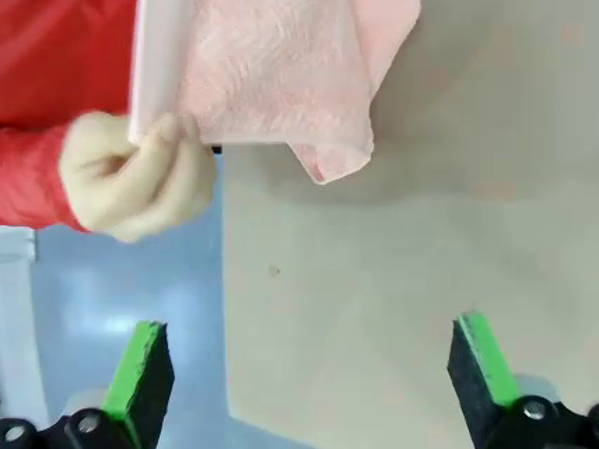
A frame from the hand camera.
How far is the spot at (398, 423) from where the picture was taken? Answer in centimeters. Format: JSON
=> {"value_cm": 62}
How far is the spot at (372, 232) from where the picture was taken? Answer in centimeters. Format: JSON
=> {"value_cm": 62}
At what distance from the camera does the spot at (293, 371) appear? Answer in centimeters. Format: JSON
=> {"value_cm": 72}
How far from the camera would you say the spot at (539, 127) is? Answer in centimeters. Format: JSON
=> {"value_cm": 49}
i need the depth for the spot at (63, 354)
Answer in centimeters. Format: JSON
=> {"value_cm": 298}
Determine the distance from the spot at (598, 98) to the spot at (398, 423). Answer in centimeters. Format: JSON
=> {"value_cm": 46}
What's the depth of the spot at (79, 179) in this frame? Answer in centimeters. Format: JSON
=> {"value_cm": 30}
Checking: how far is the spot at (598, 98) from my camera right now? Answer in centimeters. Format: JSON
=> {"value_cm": 45}
